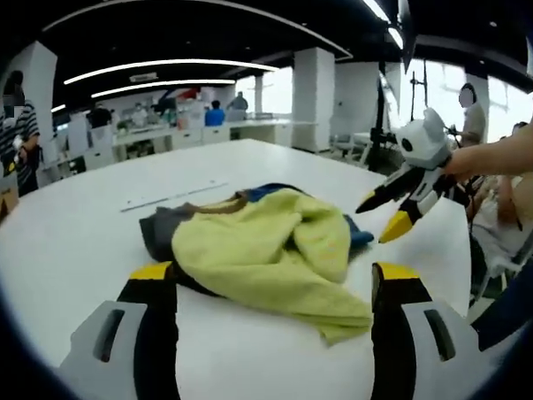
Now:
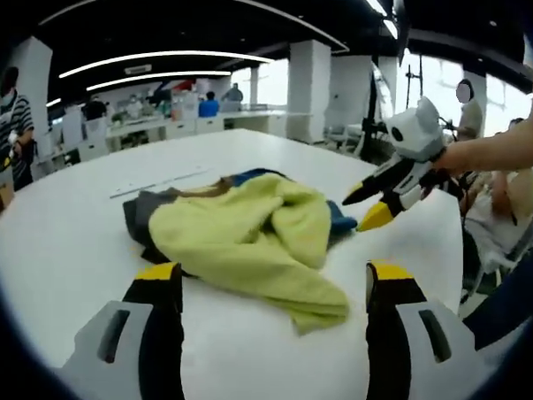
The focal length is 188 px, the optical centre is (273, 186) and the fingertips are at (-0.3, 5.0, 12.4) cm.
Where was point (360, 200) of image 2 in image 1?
[371, 208]
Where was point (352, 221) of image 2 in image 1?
[368, 235]
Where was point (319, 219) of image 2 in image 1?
[339, 235]
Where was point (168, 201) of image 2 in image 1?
[185, 217]
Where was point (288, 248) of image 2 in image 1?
[312, 265]
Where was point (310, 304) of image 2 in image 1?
[336, 317]
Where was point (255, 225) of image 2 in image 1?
[279, 243]
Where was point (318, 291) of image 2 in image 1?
[345, 306]
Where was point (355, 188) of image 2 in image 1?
[368, 197]
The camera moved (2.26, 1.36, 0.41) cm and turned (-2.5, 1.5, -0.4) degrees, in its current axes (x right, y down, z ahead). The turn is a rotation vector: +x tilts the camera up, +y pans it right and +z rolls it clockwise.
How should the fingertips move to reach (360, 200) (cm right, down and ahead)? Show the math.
In image 1: (371, 208)
Lens distortion: too large to triangulate
Depth by eye ~ 27.9 cm
Right of the camera ~ 14.0 cm
Down from the camera ~ 2.3 cm
Offset = (right, down, depth) - fingertips = (14.0, 2.3, 27.9) - (-0.3, 5.0, 12.4) = (14.3, -2.7, 15.5) cm
Between the fingers? no
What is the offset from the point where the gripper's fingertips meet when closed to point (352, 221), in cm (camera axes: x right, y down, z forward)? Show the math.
In image 1: (368, 235)
Lens distortion: too large to triangulate
Depth by eye ~ 24.9 cm
Right of the camera ~ 11.3 cm
Down from the camera ~ 5.1 cm
Offset = (right, down, depth) - fingertips = (11.3, 5.1, 24.9) - (-0.3, 5.0, 12.4) = (11.6, 0.1, 12.5) cm
Between the fingers? no
